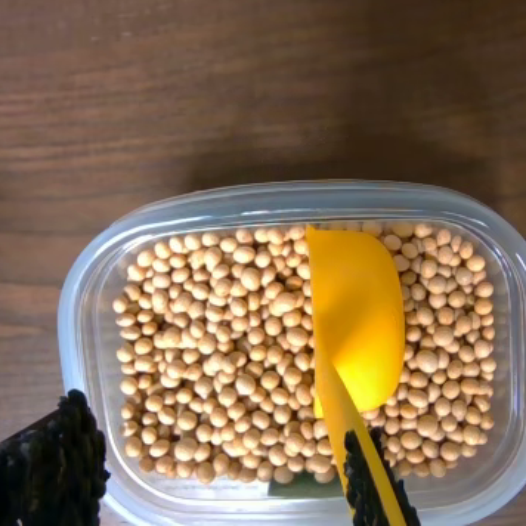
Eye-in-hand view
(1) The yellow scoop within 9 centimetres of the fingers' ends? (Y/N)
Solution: Y
